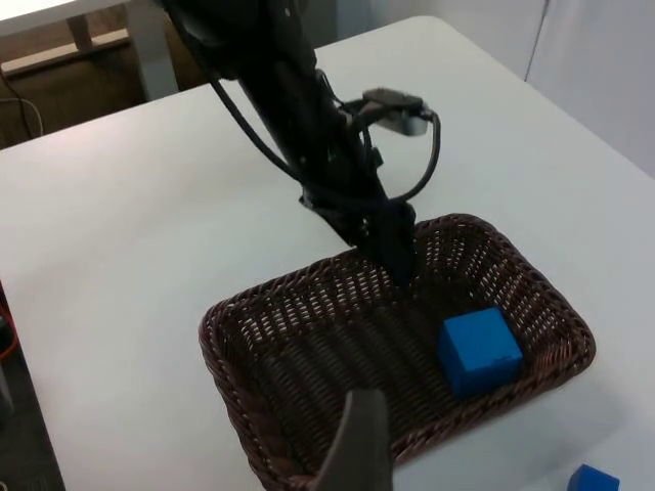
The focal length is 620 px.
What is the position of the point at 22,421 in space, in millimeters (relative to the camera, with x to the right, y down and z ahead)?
(-652, 341, 1350)

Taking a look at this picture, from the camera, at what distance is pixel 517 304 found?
577mm

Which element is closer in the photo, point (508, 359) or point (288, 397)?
point (508, 359)

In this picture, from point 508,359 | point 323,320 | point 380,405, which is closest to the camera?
point 380,405

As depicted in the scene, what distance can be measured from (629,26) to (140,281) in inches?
23.53

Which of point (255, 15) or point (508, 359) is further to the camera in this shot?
point (508, 359)

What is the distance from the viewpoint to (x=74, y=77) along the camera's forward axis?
213.7 centimetres

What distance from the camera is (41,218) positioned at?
689mm

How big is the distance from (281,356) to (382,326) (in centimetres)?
10.0

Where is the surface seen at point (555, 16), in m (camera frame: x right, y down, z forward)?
(0.285, -0.307, 0.784)

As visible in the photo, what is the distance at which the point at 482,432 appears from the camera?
0.534 meters

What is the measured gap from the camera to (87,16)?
237.5 cm

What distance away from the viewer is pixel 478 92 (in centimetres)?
85.2

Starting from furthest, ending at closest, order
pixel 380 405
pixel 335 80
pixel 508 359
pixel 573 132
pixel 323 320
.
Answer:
1. pixel 335 80
2. pixel 573 132
3. pixel 323 320
4. pixel 508 359
5. pixel 380 405

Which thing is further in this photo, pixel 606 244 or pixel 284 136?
pixel 606 244

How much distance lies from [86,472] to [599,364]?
45.6 cm

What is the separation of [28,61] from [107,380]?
6.420ft

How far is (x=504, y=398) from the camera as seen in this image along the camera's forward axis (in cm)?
47.6

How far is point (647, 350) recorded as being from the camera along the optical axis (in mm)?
589

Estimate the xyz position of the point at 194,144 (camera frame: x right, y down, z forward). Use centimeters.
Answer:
(-16.3, -14.7, 77.4)

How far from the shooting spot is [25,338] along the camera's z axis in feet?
1.931

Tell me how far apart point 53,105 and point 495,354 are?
192.3cm

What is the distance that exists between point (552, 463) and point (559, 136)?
1.443 ft
